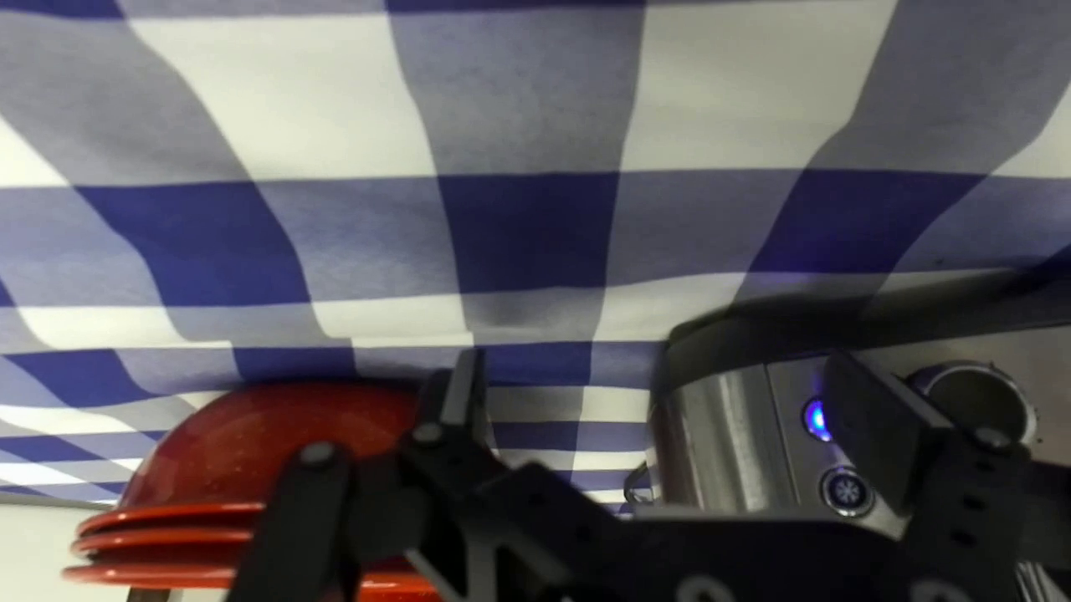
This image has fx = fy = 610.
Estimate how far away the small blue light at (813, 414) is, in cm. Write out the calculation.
True size ≈ 1.1 cm
Edge pixels: (809, 400), (820, 440)
Size in pixels = √((820 − 809)² + (440 − 400)²) = 41 px
Depth = focal length × true size / size in pixels = 610 × 1.1 / 41 = 16.4 cm
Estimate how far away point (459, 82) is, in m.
0.118
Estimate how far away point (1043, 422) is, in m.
0.157
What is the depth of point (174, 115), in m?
0.123
